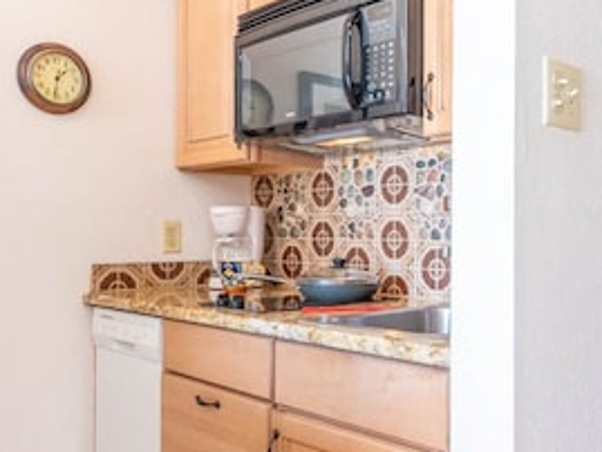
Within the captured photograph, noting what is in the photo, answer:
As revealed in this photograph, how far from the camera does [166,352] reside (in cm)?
198

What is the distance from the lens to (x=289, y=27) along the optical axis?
198cm

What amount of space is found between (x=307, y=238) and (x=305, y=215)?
0.08 metres

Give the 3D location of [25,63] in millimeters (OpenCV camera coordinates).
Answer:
(-796, -481, 2262)

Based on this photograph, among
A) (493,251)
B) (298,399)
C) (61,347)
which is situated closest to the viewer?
(493,251)

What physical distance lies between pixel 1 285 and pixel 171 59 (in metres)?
0.92

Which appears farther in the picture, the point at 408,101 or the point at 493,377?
the point at 408,101

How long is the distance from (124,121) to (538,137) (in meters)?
1.72

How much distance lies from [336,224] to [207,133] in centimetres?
52

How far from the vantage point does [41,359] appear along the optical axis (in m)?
2.30

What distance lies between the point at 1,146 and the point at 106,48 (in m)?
0.46

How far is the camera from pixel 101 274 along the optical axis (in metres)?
2.41

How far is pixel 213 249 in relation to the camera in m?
2.65

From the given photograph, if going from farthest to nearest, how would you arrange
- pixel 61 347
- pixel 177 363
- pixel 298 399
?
pixel 61 347 > pixel 177 363 > pixel 298 399

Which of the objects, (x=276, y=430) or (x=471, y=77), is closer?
(x=471, y=77)

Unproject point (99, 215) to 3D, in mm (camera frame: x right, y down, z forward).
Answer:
(-629, -32, 2413)

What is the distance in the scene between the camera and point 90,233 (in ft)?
7.84

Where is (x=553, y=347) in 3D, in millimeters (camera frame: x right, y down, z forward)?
(397, 191, 1061)

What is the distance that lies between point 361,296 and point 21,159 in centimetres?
110

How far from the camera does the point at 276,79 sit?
2.06 meters

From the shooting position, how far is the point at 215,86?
237 cm

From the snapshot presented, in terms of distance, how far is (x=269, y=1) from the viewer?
2.14 meters

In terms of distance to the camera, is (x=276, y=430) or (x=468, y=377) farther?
(x=276, y=430)
